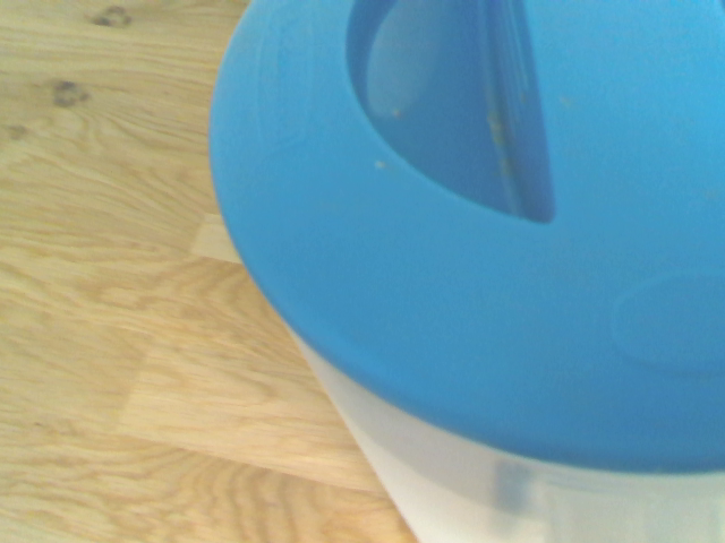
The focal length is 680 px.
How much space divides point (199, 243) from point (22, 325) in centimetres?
10.0

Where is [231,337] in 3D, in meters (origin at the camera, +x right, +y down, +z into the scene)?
(-0.068, 0.037, 0.354)

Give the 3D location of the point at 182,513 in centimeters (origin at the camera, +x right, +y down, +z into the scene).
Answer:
(-8.3, 11.3, 31.6)

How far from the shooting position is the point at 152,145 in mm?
419

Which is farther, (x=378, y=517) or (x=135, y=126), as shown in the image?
(x=135, y=126)

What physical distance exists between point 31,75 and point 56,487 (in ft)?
0.913

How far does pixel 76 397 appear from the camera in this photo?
1.129 feet

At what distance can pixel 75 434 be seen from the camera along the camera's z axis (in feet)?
1.100

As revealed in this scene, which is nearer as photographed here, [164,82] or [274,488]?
[274,488]

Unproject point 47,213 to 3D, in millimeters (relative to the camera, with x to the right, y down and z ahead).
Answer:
(-183, -30, 400)

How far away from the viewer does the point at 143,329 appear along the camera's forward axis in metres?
0.361

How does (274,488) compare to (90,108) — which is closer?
(274,488)

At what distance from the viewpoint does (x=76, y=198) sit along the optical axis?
1.324 feet

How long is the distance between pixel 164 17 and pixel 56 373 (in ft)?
0.857

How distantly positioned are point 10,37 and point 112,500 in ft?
1.149

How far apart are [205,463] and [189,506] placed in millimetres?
20

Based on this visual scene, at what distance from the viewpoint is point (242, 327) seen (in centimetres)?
35.7

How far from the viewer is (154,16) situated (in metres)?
0.482

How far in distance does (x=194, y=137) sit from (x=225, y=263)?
0.094m

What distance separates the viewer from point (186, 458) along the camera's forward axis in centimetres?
32.8

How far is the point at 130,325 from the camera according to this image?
1.188 ft
